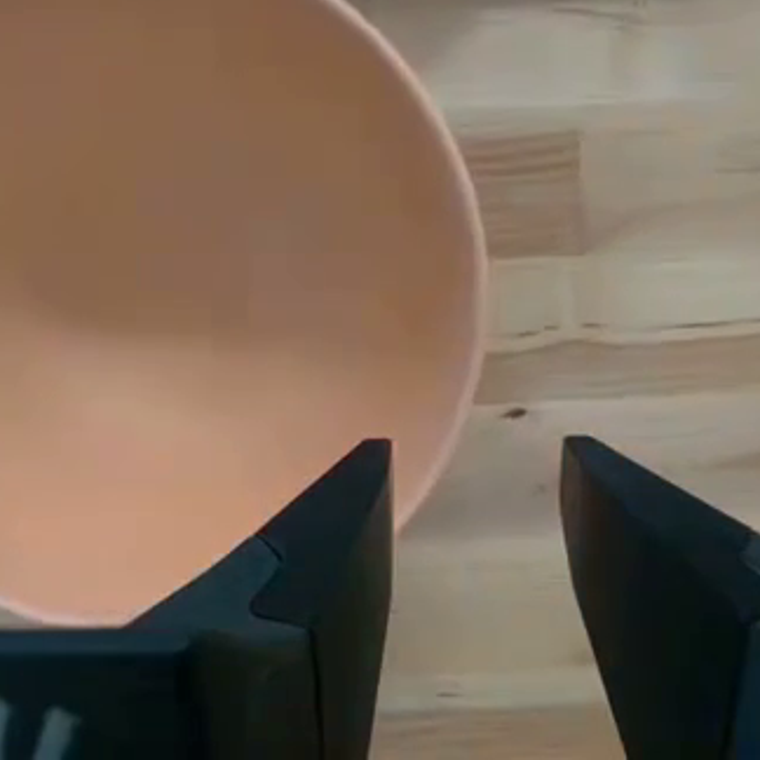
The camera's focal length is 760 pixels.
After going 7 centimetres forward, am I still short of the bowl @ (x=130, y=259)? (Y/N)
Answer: Y
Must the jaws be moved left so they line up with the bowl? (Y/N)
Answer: Y
